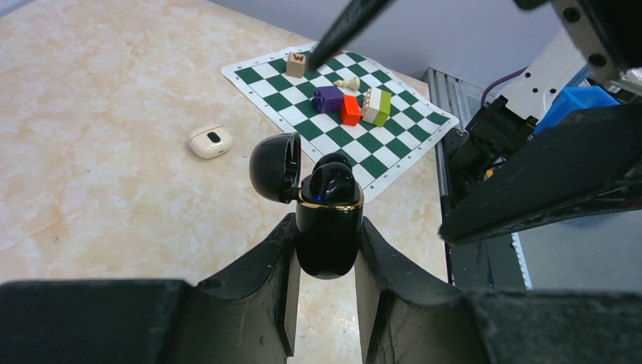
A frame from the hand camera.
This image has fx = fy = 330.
In reality, the green-white block near (376, 107) is 48 mm wide.
The wooden cube near (296, 65) lies at roughly 584 mm from the camera.
The distance from the rounded black earbud near (333, 180) to the purple block near (327, 99) is 451 mm.
